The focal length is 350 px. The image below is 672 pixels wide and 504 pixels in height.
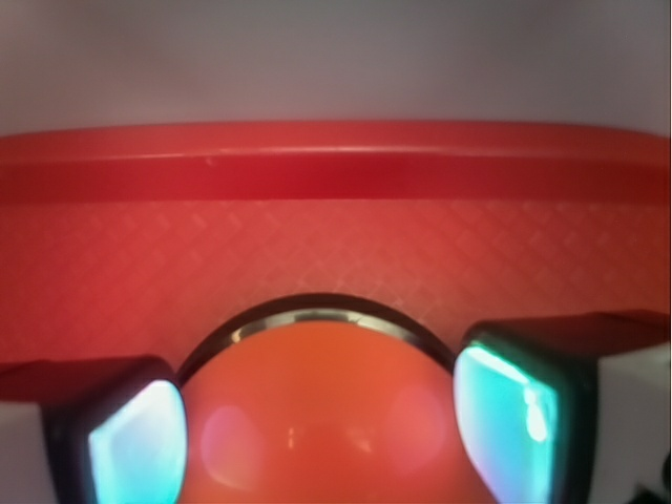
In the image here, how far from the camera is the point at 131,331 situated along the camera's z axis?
110 mm
